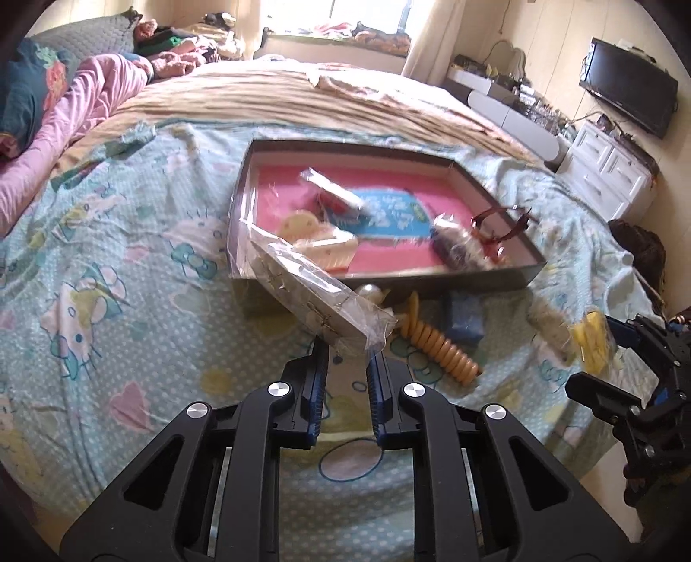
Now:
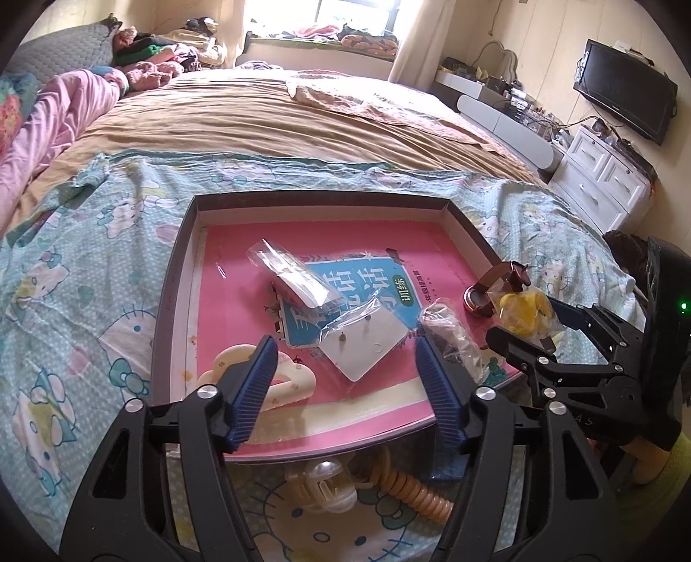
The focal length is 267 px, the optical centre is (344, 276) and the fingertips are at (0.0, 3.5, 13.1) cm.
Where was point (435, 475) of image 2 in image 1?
[455, 324]
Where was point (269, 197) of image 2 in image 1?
[311, 145]
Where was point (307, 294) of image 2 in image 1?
[347, 199]
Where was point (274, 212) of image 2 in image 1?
[315, 157]
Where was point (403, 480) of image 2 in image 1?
[429, 331]
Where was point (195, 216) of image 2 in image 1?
[251, 155]
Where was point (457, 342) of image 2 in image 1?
[462, 239]
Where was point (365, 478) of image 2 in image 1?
[397, 321]
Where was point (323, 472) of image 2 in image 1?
[366, 292]
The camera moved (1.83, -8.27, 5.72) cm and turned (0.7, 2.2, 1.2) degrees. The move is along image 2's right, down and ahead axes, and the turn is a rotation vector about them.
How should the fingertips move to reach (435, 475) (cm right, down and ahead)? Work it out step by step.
Match in image 1: (455, 324)
Lens distortion: too large to triangulate
Depth ≈ 11.9 cm
Right of the camera ≈ 5.4 cm
Down from the camera ≈ 11.9 cm
From the fingertips = (right, down, depth) − fingertips = (5.4, 11.9, 11.9) − (0.0, 3.5, 13.1) = (5.4, 8.4, -1.2) cm
Between the fingers? no
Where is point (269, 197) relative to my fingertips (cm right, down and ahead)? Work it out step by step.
Match in image 1: (311, 145)
Lens distortion: too large to triangulate
Depth ≈ 25.0 cm
Right of the camera ≈ -7.5 cm
Down from the camera ≈ -7.8 cm
From the fingertips = (right, down, depth) − fingertips = (-7.5, -7.8, 25.0) − (0.0, 3.5, 13.1) = (-7.5, -11.3, 11.9) cm
Between the fingers? no
